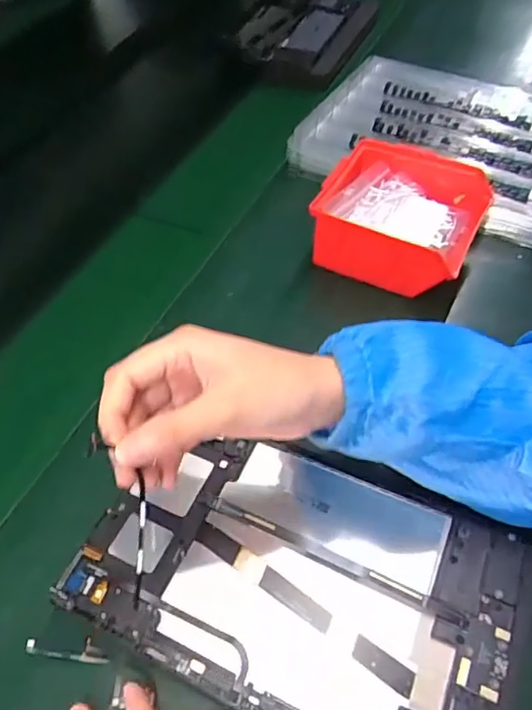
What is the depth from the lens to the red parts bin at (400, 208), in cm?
54.5
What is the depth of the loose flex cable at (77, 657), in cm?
34.1
